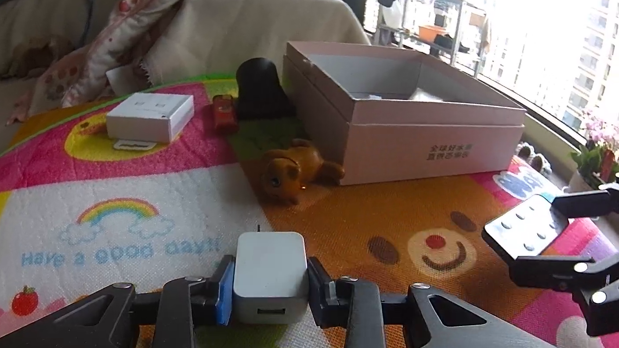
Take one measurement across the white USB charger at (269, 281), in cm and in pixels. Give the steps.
Actual size ≈ 4.2 cm
Opposite edges: (269, 324), (271, 231)
Size in pixels = √((271 - 269)² + (324 - 231)²) = 93 px
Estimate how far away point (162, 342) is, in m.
0.066
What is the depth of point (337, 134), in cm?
23.8
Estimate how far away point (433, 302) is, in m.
0.083
